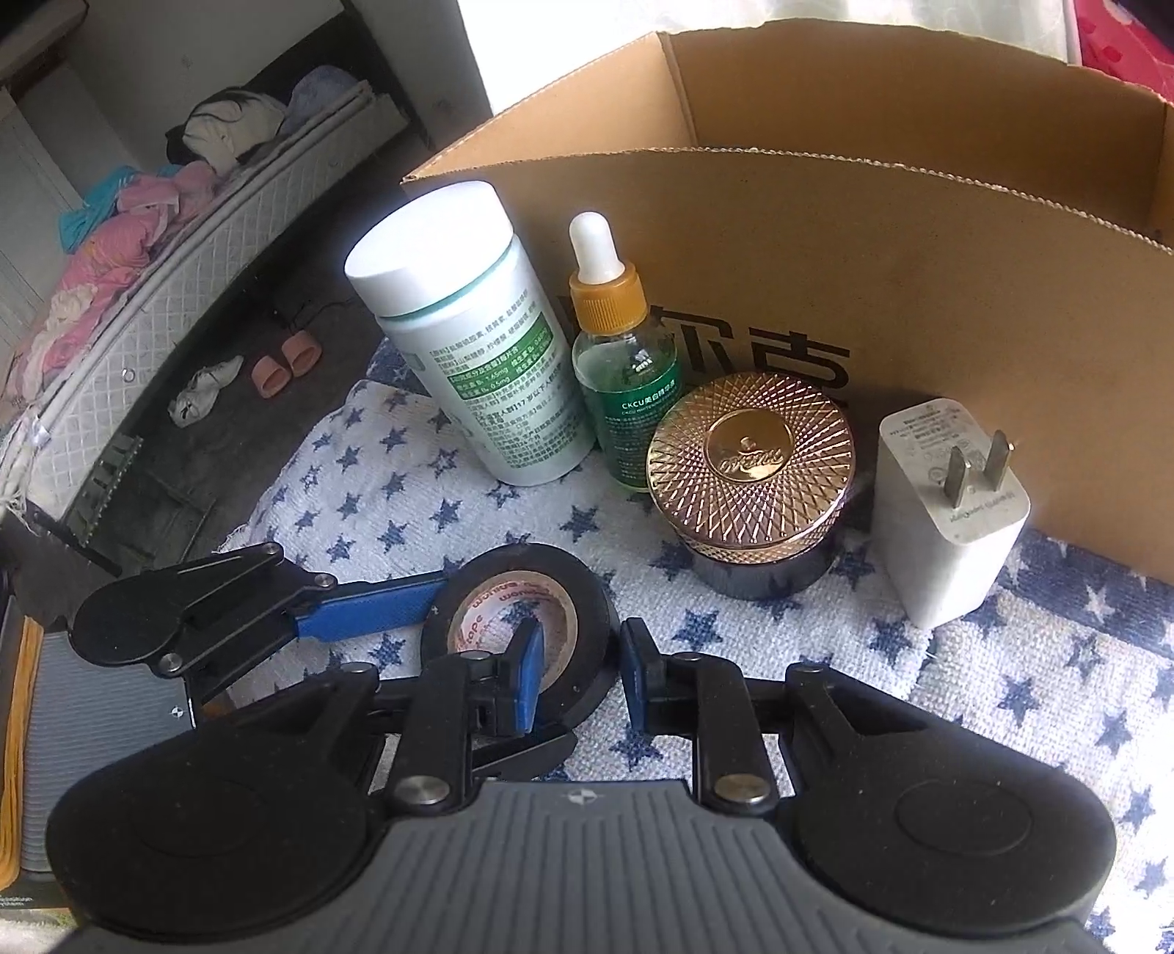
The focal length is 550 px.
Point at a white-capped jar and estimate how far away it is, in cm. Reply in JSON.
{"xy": [450, 286], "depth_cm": 14.0}
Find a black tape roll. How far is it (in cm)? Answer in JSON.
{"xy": [475, 610], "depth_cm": 15.5}
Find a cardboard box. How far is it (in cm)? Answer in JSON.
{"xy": [792, 180], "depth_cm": 9.9}
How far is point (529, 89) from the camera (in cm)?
37.0
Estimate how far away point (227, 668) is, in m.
0.135
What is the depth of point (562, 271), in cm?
16.6
